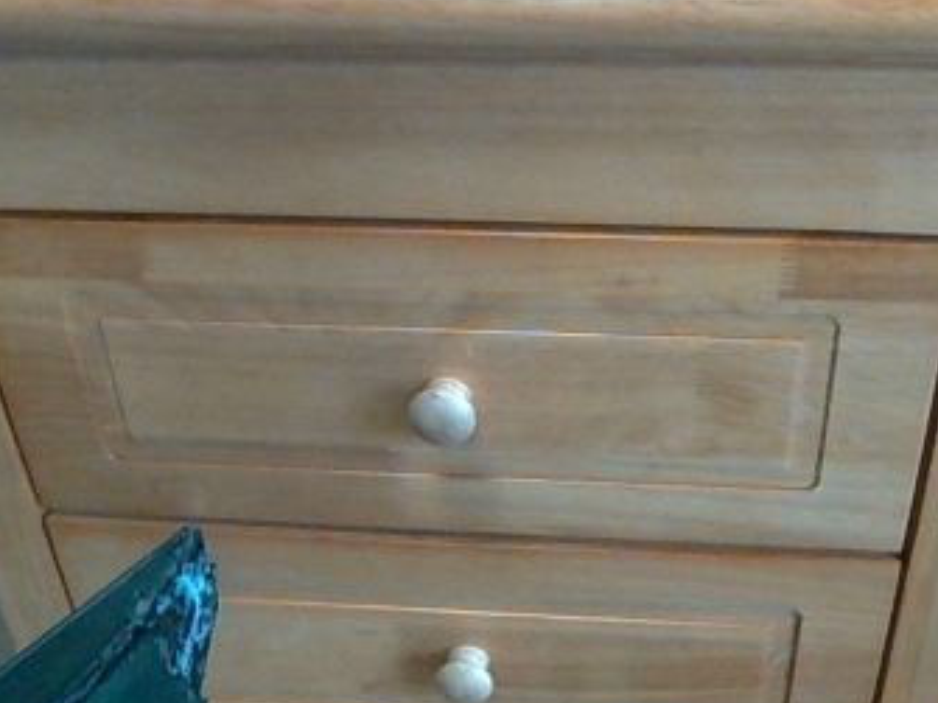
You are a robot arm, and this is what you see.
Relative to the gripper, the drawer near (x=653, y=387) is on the right.
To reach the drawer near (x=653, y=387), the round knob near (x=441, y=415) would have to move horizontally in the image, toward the right.
